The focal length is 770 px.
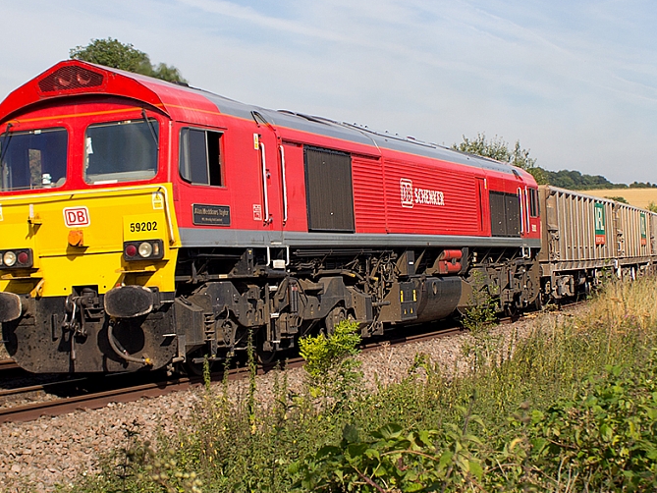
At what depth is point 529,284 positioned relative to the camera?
19715 millimetres

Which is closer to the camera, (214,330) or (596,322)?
(214,330)

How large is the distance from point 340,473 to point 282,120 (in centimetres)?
838

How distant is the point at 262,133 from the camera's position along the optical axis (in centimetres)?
1074

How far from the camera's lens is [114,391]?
933 cm

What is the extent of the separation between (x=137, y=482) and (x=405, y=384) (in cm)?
304

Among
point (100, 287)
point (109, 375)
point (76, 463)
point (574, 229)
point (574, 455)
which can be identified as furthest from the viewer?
point (574, 229)

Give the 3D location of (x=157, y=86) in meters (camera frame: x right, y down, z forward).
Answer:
(-2.09, -1.95, 9.39)

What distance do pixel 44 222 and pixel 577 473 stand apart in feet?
24.9

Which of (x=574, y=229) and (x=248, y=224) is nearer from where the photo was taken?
(x=248, y=224)

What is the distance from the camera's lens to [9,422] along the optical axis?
786 centimetres

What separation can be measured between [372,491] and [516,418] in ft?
3.16

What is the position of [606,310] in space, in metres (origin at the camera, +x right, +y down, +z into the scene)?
(4.99, 1.16, 13.83)

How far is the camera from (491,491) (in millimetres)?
3737

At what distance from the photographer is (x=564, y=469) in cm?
430

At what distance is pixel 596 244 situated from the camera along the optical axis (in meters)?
25.5

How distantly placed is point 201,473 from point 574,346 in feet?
20.5

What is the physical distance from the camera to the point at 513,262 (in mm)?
19122

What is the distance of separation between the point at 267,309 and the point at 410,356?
249cm

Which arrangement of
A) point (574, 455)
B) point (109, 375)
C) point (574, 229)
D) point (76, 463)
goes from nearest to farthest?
1. point (574, 455)
2. point (76, 463)
3. point (109, 375)
4. point (574, 229)

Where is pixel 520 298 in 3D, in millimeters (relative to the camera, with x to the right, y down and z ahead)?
(4789, 1283, 19150)

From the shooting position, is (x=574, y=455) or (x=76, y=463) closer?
(x=574, y=455)

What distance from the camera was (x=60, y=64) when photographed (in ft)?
32.1
